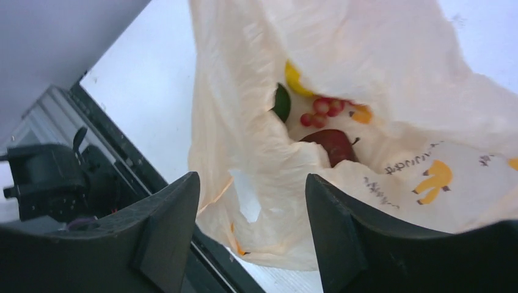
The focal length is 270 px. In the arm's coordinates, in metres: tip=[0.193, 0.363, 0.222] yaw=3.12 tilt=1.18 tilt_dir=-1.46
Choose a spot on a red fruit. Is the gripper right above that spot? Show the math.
Red fruit: at (306, 118)
Where the gripper would land: (283, 195)
Gap right in the picture ≈ 0.014 m
Gap up in the picture ≈ 0.114 m
Picture right, in the arm's axes = (cos(yaw), sin(yaw)) = (cos(3.12), sin(3.12)) = (-1.000, 0.022)
Picture up, in the arm's axes = (-sin(yaw), cos(yaw)) = (-0.022, -1.000)
Move = gap right × picture right + gap up × picture up = 0.014 × (-1.000, 0.022) + 0.114 × (-0.022, -1.000) = (-0.017, -0.114) m
Target = tip + move = (0.193, 0.363) + (-0.017, -0.114) = (0.176, 0.249) m
Length of the move = √((-0.017)² + (-0.114)²) = 0.115 m
Lined up (within 0.02 m)? 0.115 ≥ 0.02, so no
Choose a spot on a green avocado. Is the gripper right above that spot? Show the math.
Green avocado: at (281, 108)
Where the gripper would land: (283, 195)
Gap right in the picture ≈ -0.020 m
Gap up in the picture ≈ 0.129 m
Picture right, in the arm's axes = (cos(yaw), sin(yaw)) = (cos(3.12), sin(3.12)) = (-1.000, 0.022)
Picture up, in the arm's axes = (-sin(yaw), cos(yaw)) = (-0.022, -1.000)
Move = gap right × picture right + gap up × picture up = -0.020 × (-1.000, 0.022) + 0.129 × (-0.022, -1.000) = (0.017, -0.129) m
Target = tip + move = (0.193, 0.363) + (0.017, -0.129) = (0.210, 0.234) m
Length of the move = √(0.017² + (-0.129)²) = 0.130 m
Lined up (within 0.02 m)? 0.130 ≥ 0.02, so no
